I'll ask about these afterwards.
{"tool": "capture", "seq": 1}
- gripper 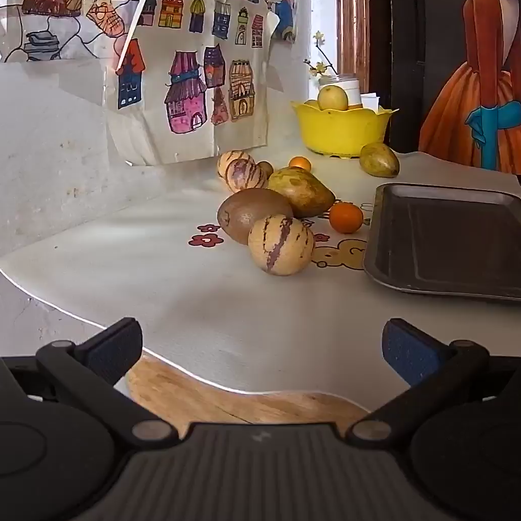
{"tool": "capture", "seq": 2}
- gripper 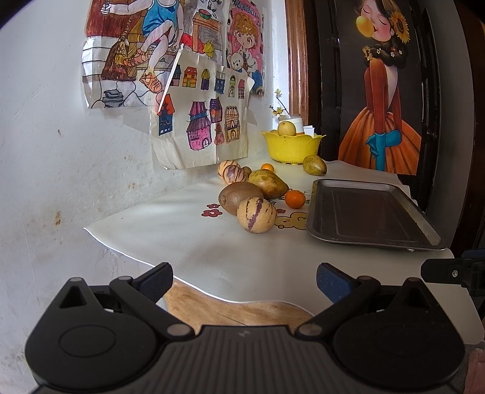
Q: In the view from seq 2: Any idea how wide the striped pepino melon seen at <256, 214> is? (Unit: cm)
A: 4.6 cm
